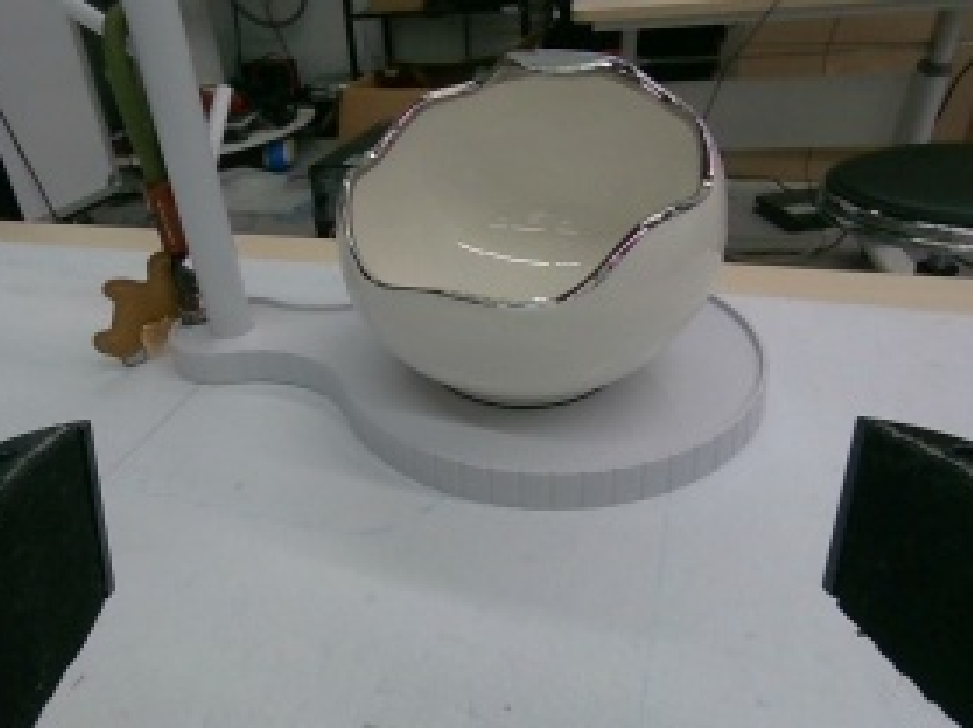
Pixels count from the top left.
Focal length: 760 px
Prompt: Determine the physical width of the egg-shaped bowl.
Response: 4.9 in.

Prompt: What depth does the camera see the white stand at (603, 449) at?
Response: 10.1 in.

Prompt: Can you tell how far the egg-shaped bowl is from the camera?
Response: 11.7 in.

